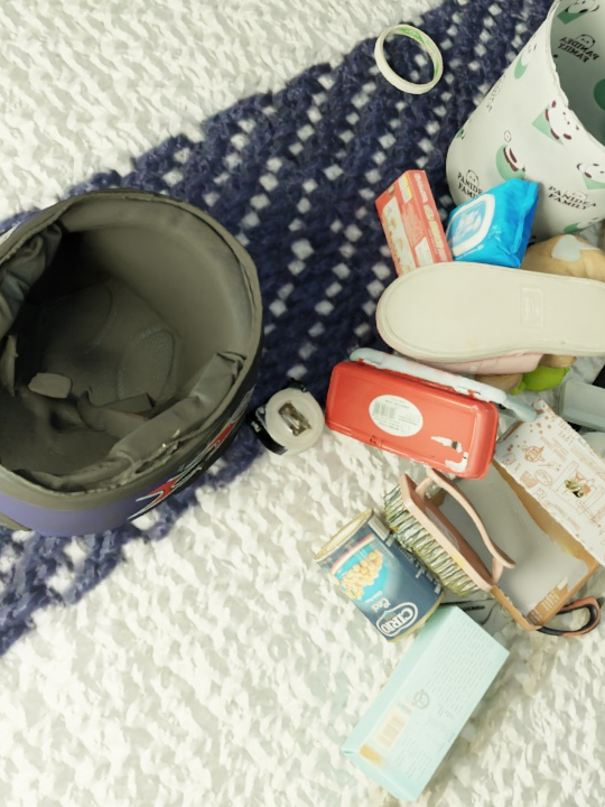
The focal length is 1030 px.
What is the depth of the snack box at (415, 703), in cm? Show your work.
Opposite edges: (480, 625), (373, 781)
Real span parallel to the image plane ≈ 18.1 cm
Apparent span = √((480 − 373)² + (781 − 625)²) = 189 px
Depth = focal length × real span / apparent span = 1030 × 18.1 / 189 = 98.6 cm
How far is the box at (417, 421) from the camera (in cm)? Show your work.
Opposite edges: (330, 379), (496, 441)
Real span parallel to the image plane ≈ 17.5 cm
Apparent span = √((496 − 330)² + (441 − 379)²) = 177 px
Depth = focal length × real span / apparent span = 1030 × 17.5 / 177 = 101.8 cm
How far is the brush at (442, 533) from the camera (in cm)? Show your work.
Opposite edges: (398, 483), (497, 582)
Real span parallel to the image plane ≈ 13.7 cm
Apparent span = √((497 − 398)² + (582 − 483)²) = 140 px
Depth = focal length × real span / apparent span = 1030 × 13.7 / 140 = 100.8 cm
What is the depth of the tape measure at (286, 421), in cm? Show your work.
Opposite edges: (262, 444), (317, 401)
Real span parallel to the image plane ≈ 6.9 cm
Apparent span = √((317 − 262)² + (444 − 401)²) = 70 px
Depth = focal length × real span / apparent span = 1030 × 6.9 / 70 = 101.5 cm
